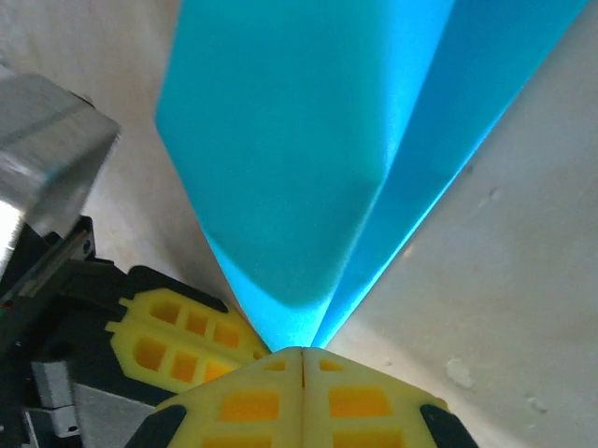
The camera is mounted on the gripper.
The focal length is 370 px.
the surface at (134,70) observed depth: 15.4 cm
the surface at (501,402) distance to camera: 8.4 cm
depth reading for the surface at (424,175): 8.0 cm
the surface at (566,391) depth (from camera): 7.4 cm
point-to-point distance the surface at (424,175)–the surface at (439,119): 1.2 cm
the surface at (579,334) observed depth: 7.0 cm
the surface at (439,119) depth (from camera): 7.5 cm
